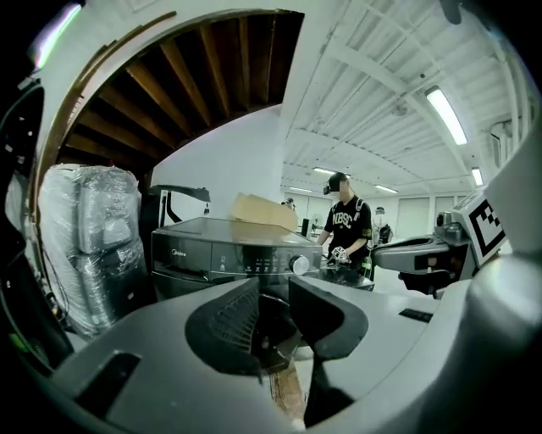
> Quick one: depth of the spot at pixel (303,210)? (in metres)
5.64 m
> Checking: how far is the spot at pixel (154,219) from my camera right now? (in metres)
0.91 m
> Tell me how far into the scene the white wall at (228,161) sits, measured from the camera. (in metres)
1.46 m
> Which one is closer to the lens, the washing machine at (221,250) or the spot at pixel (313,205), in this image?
the washing machine at (221,250)
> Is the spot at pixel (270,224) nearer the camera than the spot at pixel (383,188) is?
yes
